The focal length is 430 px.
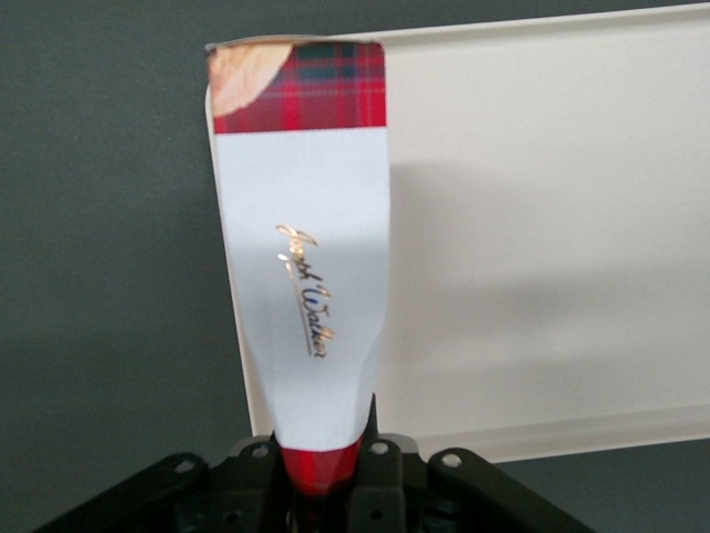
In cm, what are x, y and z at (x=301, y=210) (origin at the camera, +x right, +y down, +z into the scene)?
(-1.2, -1.3, 9.4)

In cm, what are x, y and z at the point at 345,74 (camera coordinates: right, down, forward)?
(-0.3, -4.1, 8.9)

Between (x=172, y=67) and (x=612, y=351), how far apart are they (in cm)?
33.3

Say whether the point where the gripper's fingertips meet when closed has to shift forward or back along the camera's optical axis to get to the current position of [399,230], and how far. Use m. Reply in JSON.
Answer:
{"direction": "forward", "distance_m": 0.107}

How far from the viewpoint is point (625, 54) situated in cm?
25.9

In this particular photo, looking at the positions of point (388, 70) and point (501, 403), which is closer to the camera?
point (388, 70)

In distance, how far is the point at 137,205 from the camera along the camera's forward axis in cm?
26.2

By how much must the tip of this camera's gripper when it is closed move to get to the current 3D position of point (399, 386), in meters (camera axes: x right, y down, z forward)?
(0.040, 0.024, 0.124)

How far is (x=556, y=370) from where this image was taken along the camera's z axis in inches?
11.42

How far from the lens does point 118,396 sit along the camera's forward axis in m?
0.28

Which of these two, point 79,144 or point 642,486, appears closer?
point 79,144

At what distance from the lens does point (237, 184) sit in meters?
0.09

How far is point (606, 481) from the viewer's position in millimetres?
306

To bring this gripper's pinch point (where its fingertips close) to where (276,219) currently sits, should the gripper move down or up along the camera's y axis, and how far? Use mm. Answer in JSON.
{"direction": "up", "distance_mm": 64}

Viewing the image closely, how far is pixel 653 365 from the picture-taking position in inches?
11.53

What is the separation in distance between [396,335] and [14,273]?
0.24 m

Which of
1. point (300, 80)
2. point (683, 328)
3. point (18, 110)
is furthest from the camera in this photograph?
point (683, 328)

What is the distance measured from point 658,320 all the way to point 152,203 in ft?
1.11

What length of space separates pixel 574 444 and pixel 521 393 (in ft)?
0.18

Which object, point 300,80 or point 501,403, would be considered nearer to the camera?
point 300,80

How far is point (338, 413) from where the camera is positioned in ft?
0.34

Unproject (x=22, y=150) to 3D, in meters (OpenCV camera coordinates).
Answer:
(-0.199, -0.072, 0.254)

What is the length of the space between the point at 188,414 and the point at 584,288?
274 millimetres

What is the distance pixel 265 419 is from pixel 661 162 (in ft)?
1.00

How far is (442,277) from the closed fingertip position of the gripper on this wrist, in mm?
140

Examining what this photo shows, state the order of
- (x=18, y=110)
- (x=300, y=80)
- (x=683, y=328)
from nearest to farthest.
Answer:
(x=300, y=80) → (x=18, y=110) → (x=683, y=328)

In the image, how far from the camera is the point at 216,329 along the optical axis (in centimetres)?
27.6
